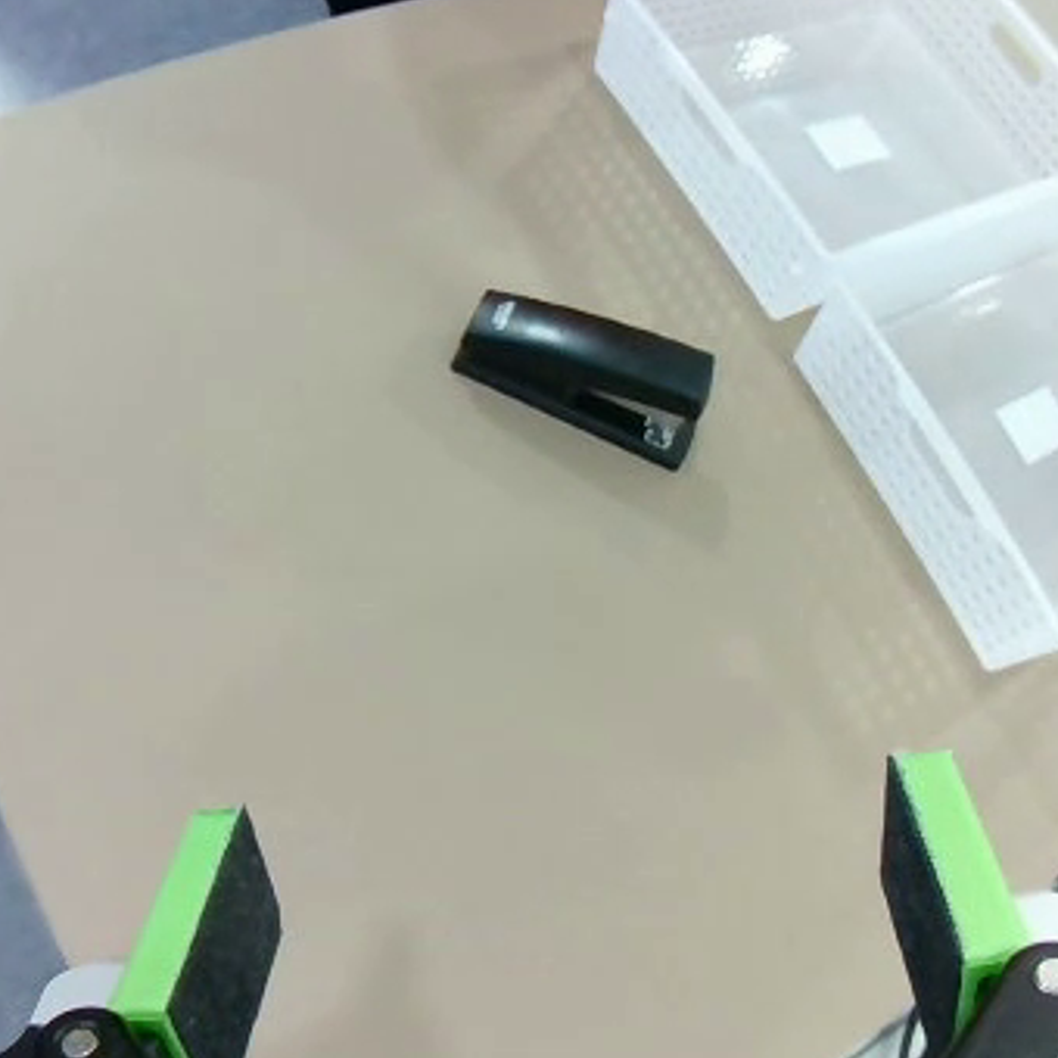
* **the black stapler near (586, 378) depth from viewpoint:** 0.500 m
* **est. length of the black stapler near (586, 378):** 0.112 m
